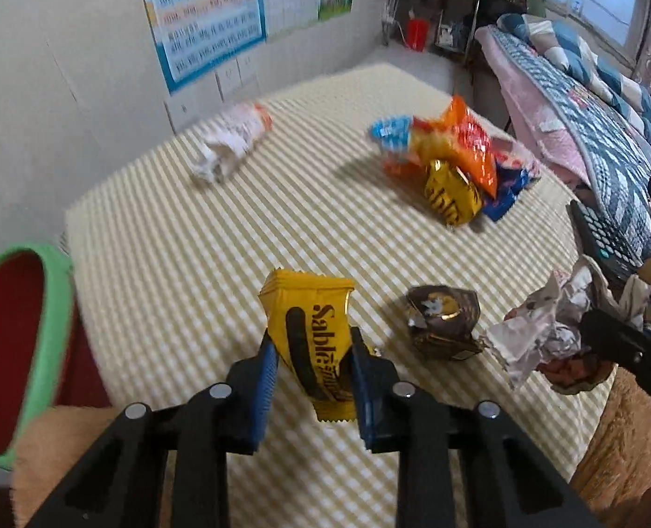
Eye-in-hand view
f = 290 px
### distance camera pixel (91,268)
approx. 20.0 cm

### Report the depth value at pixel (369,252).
approx. 22.1 cm

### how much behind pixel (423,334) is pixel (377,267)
approx. 6.2 cm

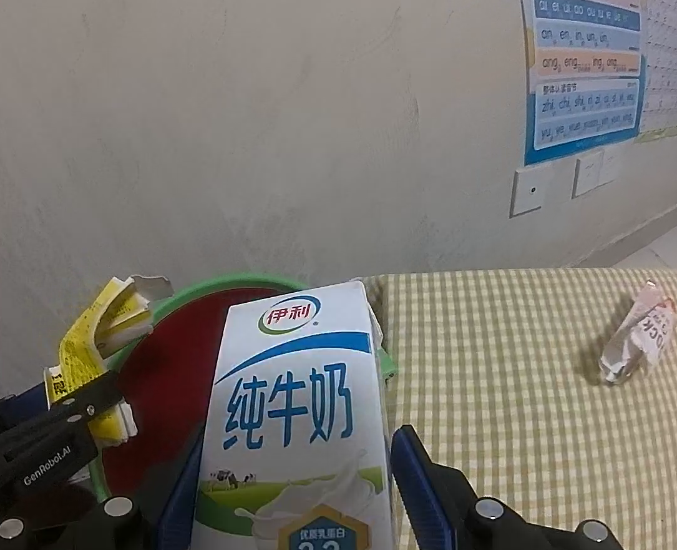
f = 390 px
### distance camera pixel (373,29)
approx. 36.0 cm

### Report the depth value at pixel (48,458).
approx. 10.0 cm

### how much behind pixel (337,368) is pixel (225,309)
approx. 24.1 cm

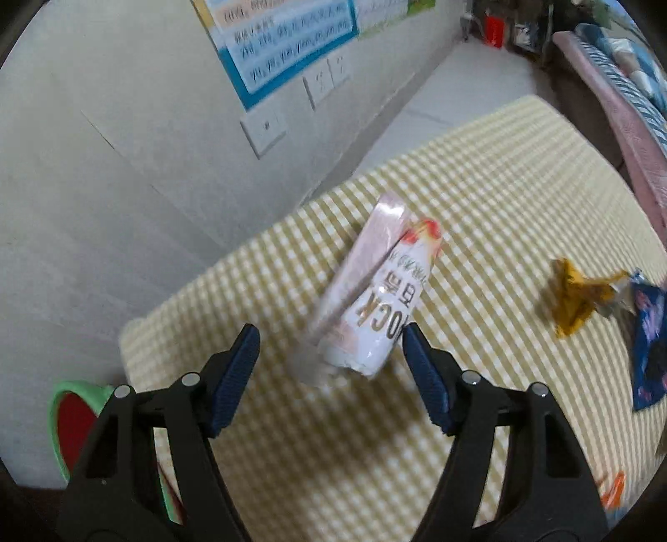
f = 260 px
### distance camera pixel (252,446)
approx. 12.7 cm

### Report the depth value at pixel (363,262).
approx. 12.9 cm

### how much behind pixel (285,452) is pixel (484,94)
approx. 76.7 cm

